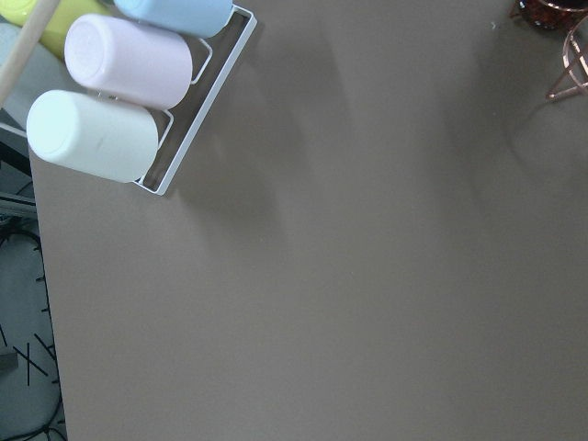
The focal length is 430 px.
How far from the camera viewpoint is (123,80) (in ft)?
1.125

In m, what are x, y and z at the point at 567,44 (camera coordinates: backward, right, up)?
(-0.396, 0.255, 0.167)

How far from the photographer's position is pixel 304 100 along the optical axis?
1.484 ft

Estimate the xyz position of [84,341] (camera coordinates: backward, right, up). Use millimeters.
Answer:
(-480, -237, -133)

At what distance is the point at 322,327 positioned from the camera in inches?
16.55

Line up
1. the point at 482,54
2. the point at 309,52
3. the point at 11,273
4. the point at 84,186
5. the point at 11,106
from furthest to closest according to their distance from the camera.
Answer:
the point at 11,273 → the point at 84,186 → the point at 309,52 → the point at 482,54 → the point at 11,106

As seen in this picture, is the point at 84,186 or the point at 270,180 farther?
the point at 84,186

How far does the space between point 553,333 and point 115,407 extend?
44.3cm

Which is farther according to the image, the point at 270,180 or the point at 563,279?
the point at 270,180

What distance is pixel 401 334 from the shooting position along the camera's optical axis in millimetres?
402

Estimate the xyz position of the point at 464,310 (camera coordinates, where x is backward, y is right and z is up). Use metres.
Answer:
(-0.392, 0.156, -0.080)

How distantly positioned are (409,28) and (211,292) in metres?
0.341

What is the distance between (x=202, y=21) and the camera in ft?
1.236

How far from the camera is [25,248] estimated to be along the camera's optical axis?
1.347 metres

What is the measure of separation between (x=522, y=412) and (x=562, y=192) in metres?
0.198

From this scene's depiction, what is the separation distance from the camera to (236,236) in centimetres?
45.2

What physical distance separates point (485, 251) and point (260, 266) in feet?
0.714

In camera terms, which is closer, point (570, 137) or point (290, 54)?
point (570, 137)

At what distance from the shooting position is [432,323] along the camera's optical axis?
0.397 m

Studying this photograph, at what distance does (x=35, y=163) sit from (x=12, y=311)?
105.1cm

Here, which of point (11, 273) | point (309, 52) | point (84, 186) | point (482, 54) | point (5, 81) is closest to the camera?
point (5, 81)

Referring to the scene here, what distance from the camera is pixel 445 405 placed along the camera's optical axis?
38.7cm

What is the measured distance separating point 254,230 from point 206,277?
7.3 centimetres
